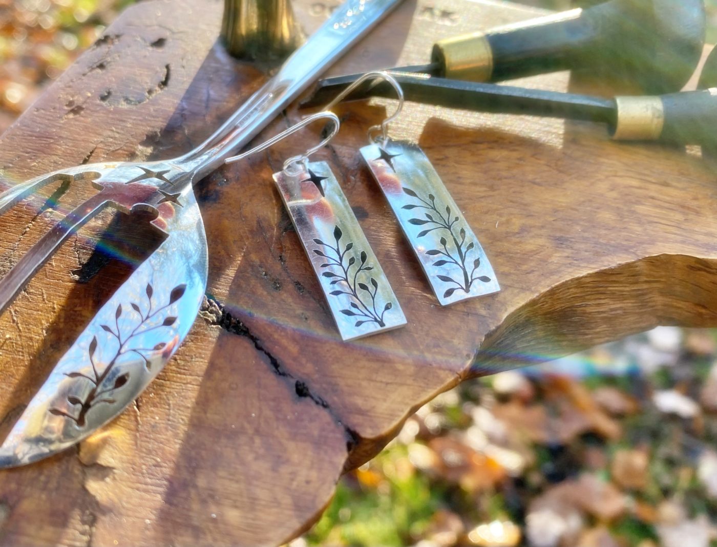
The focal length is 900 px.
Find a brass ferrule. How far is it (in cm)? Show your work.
Position in the image: (465, 57)
Edge pixels: (433, 49), (492, 63)
Size in pixels = √((492 − 433)² + (63 − 49)²) = 61 px
Real size ≈ 1.3 cm
Depth = focal length × real size / size in pixels = 900 × 1.3 / 61 = 19.2 cm
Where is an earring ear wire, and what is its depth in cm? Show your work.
Position in the image: (290, 132)
Edge pixels: (224, 162), (340, 123)
Size in pixels = √((340 − 224)² + (162 − 123)²) = 122 px
Real size ≈ 2.4 cm
Depth = focal length × real size / size in pixels = 900 × 2.4 / 122 = 17.7 cm
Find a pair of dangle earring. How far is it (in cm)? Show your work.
Position in the image: (425, 211)
Edge pixels: (354, 82), (472, 295)
Size in pixels = √((472 − 354)² + (295 − 82)²) = 244 px
Real size ≈ 4.5 cm
Depth = focal length × real size / size in pixels = 900 × 4.5 / 244 = 16.6 cm
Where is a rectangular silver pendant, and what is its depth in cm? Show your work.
Position in the image: (338, 253)
Edge pixels: (299, 171), (377, 332)
Size in pixels = √((377 − 299)² + (332 − 171)²) = 179 px
Real size ≈ 3.2 cm
Depth = focal length × real size / size in pixels = 900 × 3.2 / 179 = 16.1 cm
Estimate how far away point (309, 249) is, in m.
0.16
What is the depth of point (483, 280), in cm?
16.0
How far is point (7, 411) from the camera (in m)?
0.14
